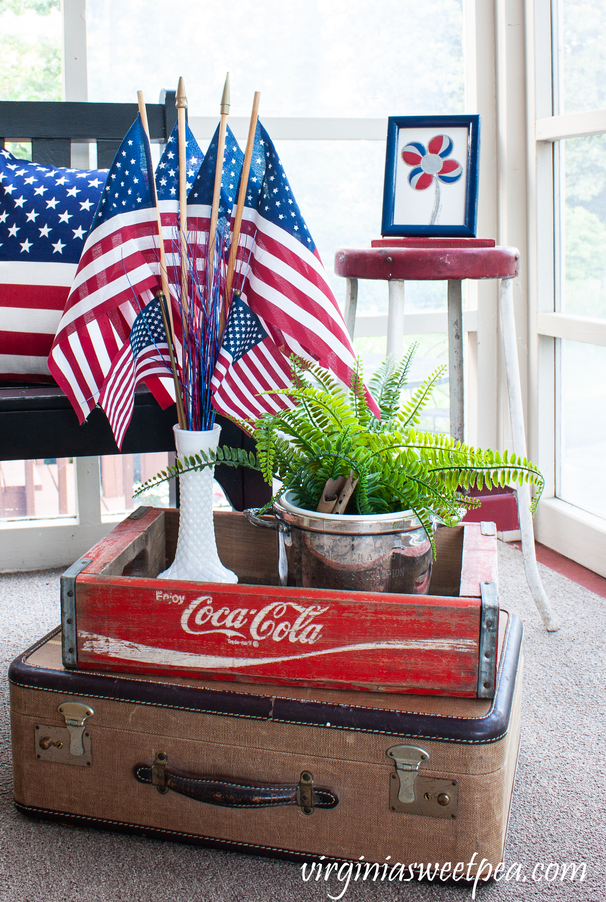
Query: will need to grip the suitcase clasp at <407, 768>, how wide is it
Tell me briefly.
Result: It's about 0.03 meters across.
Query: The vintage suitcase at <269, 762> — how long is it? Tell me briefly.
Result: 0.53 meters or so.
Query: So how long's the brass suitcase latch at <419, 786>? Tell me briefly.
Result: I'd say 0.10 meters.
